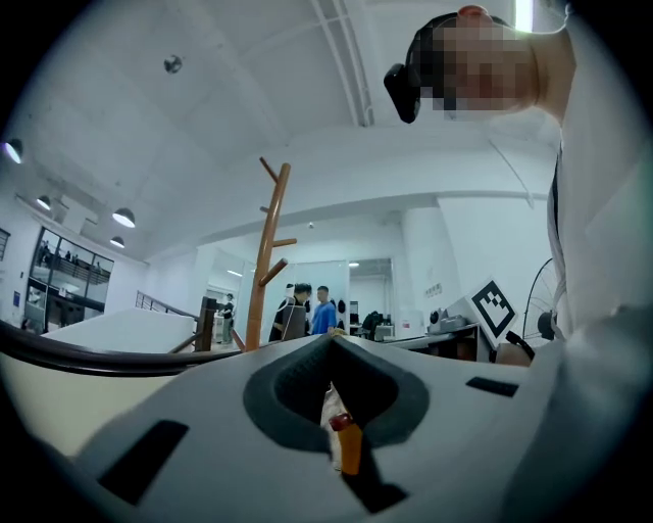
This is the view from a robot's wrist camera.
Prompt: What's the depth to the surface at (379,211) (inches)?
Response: Approximately 54.6 in.

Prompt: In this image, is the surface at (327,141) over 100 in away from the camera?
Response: no

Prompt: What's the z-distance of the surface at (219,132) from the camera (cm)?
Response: Roughly 173.0 cm from the viewpoint.

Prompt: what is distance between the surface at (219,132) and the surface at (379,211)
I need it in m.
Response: Around 2.729 m, point to point.

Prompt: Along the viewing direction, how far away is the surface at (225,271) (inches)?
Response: Looks like 145.2 in.

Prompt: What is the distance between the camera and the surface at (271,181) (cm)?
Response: About 182.3 cm.

